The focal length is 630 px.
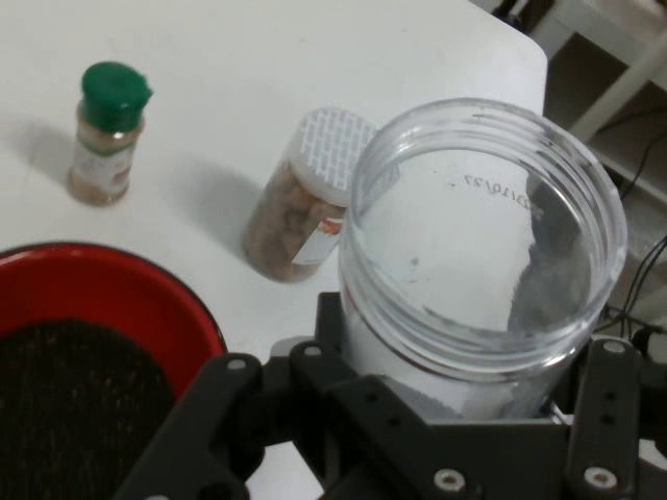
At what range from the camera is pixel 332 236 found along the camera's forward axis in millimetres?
405

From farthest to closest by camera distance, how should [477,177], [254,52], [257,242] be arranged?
[254,52]
[257,242]
[477,177]

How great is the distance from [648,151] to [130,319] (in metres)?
1.26

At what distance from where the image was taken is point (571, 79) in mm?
1419

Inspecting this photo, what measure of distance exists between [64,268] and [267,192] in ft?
0.43

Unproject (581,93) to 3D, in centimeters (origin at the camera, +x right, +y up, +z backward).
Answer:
(54.5, 34.5, -140.5)

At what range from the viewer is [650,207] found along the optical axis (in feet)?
5.10

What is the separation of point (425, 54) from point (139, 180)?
356mm

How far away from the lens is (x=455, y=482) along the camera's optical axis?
0.09 metres

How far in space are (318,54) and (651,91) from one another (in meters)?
0.92

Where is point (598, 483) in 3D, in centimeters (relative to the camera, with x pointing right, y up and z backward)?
(4.0, -3.5, -9.5)

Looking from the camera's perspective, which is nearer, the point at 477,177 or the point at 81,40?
the point at 477,177

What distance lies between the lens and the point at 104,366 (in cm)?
34.7

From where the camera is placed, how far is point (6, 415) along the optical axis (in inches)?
11.89

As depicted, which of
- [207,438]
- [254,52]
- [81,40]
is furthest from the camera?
[254,52]

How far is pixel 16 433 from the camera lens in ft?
0.97

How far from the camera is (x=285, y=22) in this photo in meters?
0.60

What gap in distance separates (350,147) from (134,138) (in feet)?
0.43

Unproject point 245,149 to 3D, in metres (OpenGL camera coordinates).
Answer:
(-0.071, 0.080, -0.503)

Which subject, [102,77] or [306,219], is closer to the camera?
[102,77]

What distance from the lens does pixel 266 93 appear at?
0.54m

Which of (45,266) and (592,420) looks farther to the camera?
(45,266)

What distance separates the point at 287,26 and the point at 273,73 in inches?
2.68
